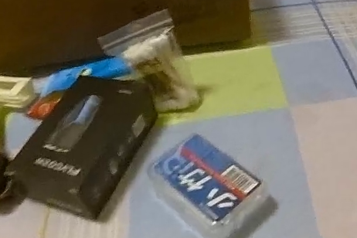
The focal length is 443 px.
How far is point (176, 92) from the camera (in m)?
0.402
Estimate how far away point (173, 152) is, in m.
0.348
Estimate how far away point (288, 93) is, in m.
0.398
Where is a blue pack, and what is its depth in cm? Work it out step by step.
Pixel: (211, 189)
Edge pixels: (180, 217), (234, 159)
Span in pixels = √((234 − 180)² + (217 − 159)²) = 79 px
True span ≈ 5.9 cm
Depth = focal length × true span ÷ span in pixels = 443 × 5.9 ÷ 79 = 33.1 cm
